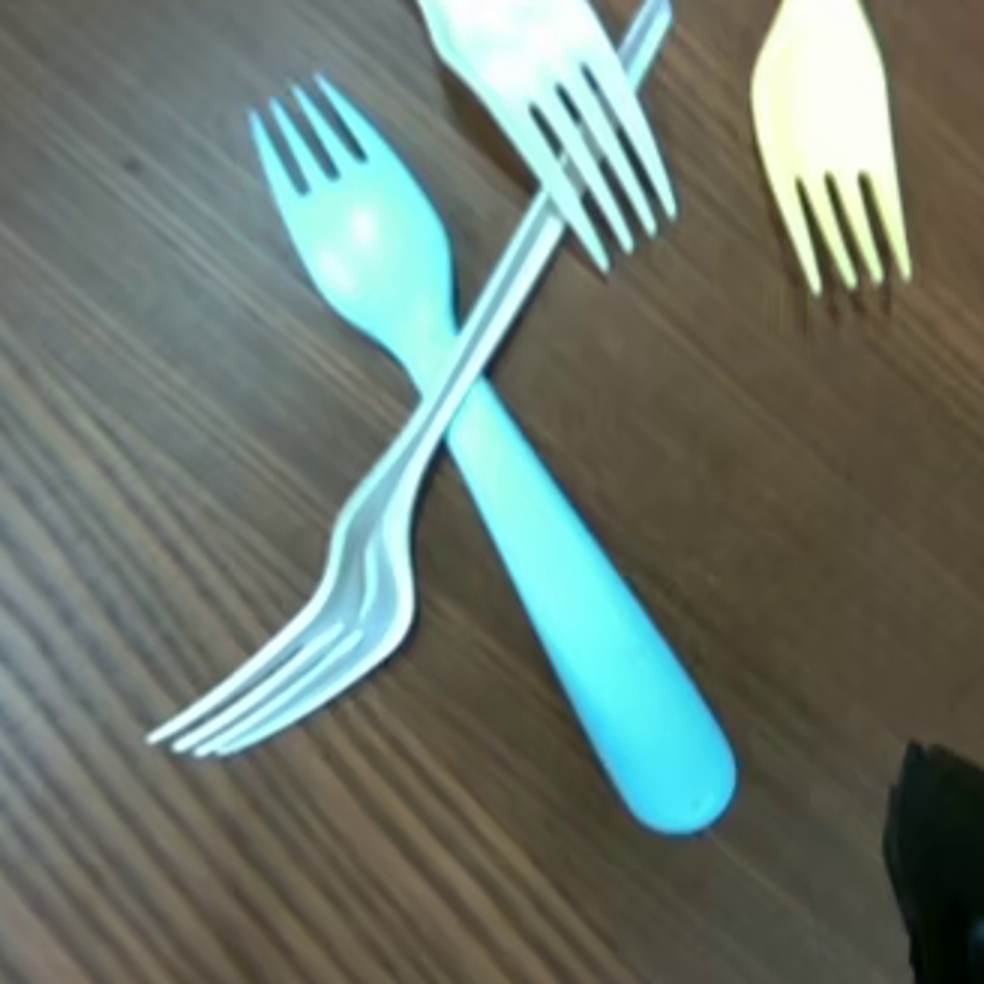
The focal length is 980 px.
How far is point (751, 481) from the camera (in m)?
0.185
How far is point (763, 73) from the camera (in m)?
0.184
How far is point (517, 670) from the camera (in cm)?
18.4
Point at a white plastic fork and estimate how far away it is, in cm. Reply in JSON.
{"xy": [517, 28], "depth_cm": 17.7}
